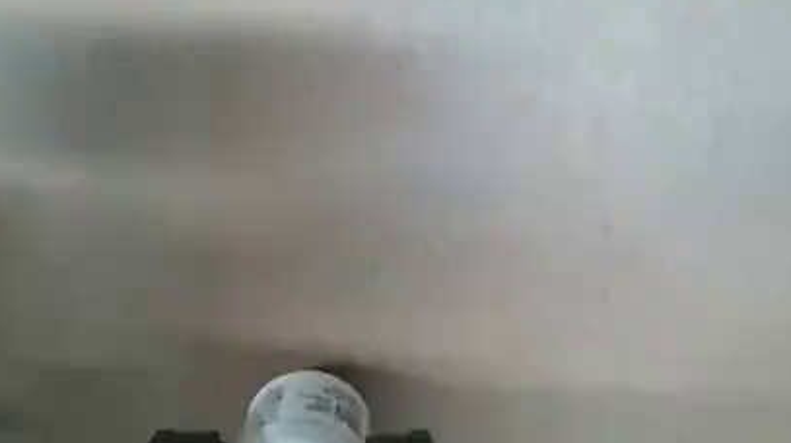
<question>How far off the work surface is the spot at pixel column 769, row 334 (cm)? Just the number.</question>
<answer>0.0</answer>
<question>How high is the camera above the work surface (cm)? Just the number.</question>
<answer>19.0</answer>
